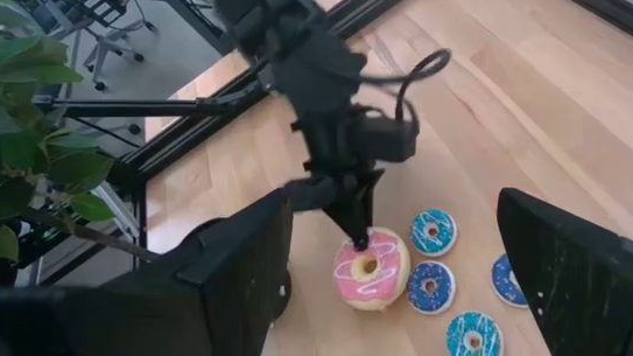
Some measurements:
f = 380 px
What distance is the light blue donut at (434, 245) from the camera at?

38.6 centimeters or so.

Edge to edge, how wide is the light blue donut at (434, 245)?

Somewhere near 4.7 centimeters.

